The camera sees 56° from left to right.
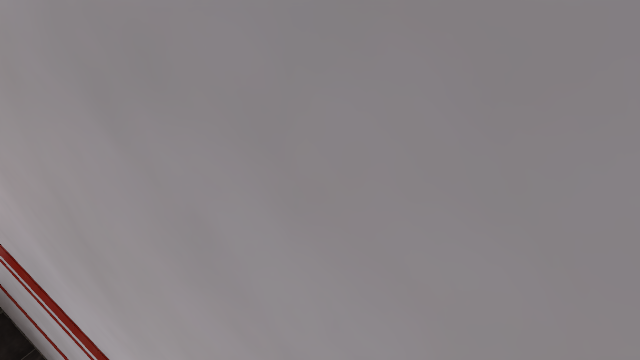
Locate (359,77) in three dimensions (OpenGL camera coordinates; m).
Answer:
(0.014, 0.035, -0.206)

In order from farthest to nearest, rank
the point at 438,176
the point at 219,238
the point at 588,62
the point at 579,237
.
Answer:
the point at 219,238 → the point at 438,176 → the point at 579,237 → the point at 588,62

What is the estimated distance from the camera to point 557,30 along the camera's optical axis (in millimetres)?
148

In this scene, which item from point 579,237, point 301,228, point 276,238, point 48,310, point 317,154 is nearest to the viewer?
point 579,237

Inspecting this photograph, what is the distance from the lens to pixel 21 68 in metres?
0.455

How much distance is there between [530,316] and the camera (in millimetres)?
218

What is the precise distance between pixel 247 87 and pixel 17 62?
28.2cm

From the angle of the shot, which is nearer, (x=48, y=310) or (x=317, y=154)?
(x=317, y=154)

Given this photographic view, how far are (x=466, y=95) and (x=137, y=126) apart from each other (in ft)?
0.796

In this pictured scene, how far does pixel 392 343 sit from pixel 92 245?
1.442 ft

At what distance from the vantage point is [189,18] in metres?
0.257

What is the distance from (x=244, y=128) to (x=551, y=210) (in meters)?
0.147

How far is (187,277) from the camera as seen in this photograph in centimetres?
47.6

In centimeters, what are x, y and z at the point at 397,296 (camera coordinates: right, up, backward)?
(3.5, -5.3, -27.3)

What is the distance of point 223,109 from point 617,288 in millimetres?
181

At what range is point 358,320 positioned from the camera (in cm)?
31.4

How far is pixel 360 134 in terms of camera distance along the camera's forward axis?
224 mm

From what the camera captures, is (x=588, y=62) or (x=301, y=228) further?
(x=301, y=228)

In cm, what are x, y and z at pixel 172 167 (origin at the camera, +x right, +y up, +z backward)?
(-9.0, 0.8, -36.6)

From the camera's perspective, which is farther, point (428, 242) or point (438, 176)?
point (428, 242)

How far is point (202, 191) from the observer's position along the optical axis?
0.356 m

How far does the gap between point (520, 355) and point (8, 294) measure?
6.235 ft

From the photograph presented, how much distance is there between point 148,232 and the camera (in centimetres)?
47.7
